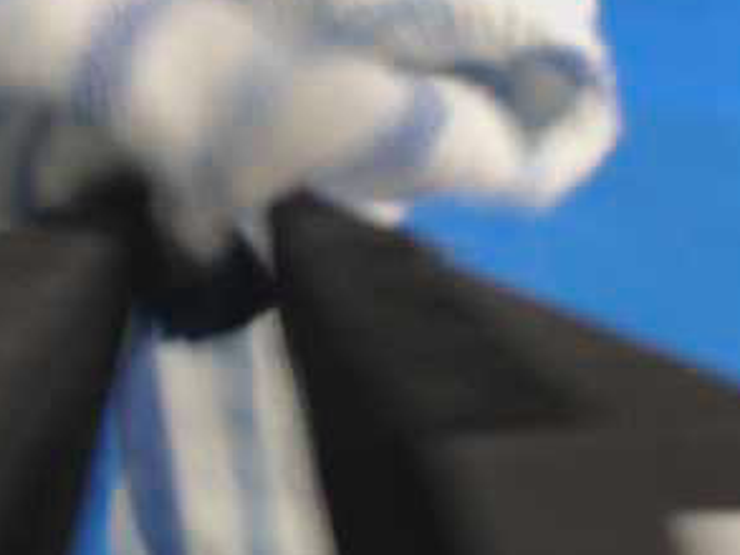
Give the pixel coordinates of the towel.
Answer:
(289, 66)

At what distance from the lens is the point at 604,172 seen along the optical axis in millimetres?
626

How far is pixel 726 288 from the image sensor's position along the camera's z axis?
597 mm

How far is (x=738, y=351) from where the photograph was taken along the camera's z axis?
582mm

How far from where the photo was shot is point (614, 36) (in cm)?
66.6

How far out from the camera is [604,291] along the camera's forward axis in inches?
23.42

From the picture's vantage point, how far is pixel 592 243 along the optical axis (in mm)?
607
